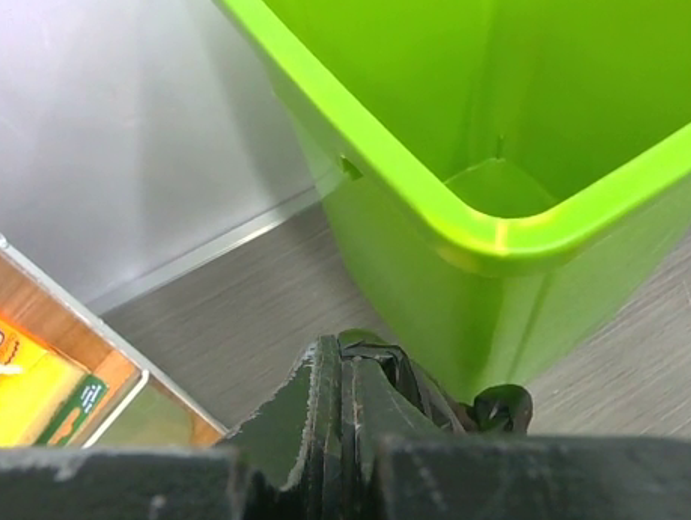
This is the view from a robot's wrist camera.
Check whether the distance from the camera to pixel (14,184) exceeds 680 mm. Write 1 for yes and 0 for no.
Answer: 0
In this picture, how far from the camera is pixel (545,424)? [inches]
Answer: 22.0
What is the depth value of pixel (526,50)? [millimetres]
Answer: 558
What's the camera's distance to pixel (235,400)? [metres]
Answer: 0.613
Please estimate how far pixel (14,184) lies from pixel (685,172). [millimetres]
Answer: 542
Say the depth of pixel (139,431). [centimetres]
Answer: 50.3
